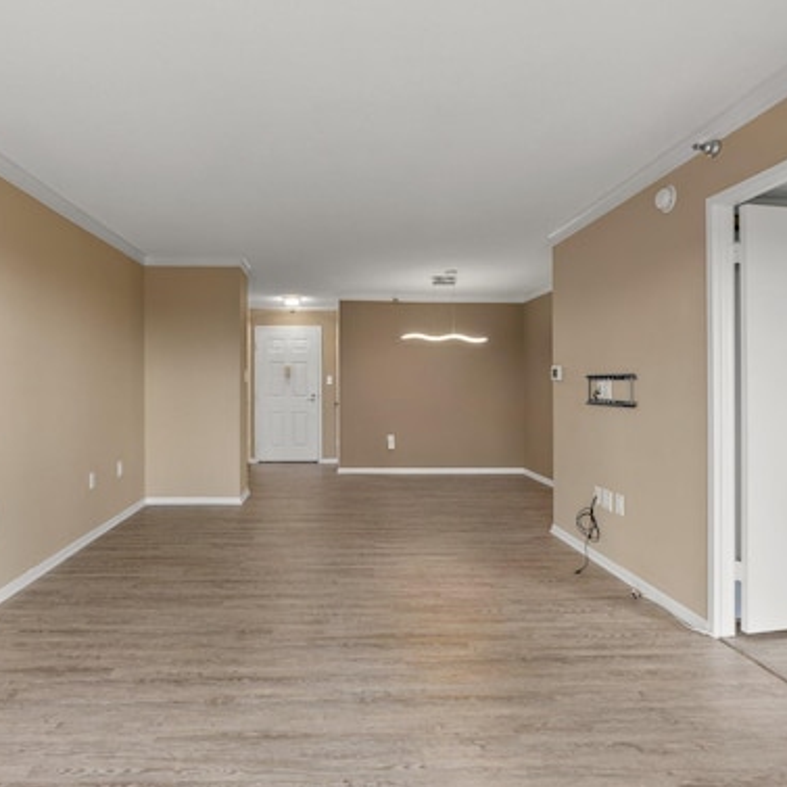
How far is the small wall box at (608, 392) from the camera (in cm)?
361.9
